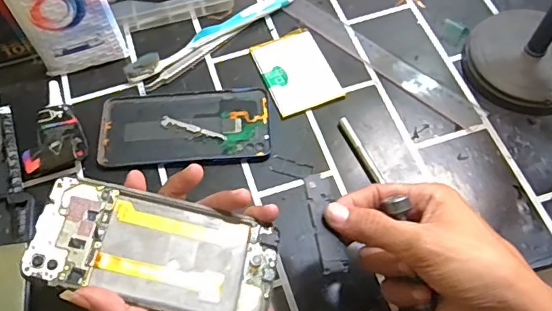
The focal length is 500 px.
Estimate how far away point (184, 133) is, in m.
0.445
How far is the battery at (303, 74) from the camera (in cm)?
46.8
